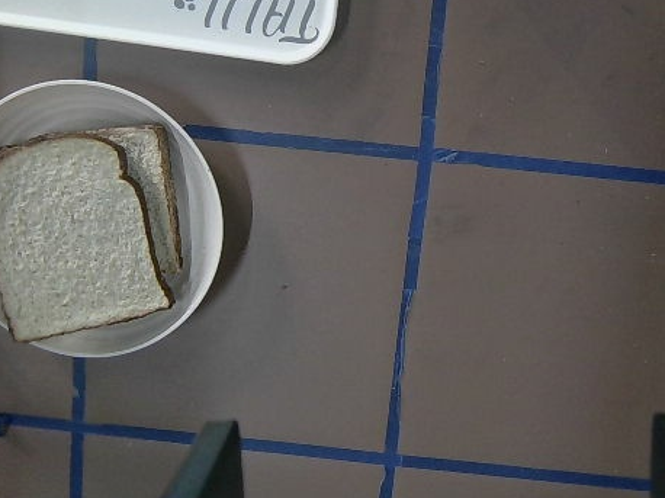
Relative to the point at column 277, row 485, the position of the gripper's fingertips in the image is higher.
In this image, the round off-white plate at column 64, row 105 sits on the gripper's left.
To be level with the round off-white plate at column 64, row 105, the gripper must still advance 321 mm.
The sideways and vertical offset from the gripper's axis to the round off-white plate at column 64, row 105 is 242 mm left and 81 mm up.
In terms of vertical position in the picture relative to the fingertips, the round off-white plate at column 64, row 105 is further up.
